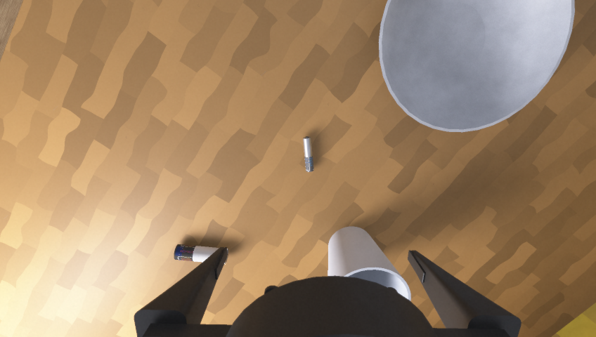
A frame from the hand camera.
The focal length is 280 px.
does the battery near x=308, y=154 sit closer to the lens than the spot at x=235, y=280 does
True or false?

True

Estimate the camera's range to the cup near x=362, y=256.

It's about 31.4 centimeters away.

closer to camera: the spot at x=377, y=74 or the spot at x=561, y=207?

Going with the spot at x=377, y=74.

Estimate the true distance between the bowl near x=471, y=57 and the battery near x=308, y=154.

That's roughly 22.0 centimeters.

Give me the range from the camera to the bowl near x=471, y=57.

32.5 centimeters.

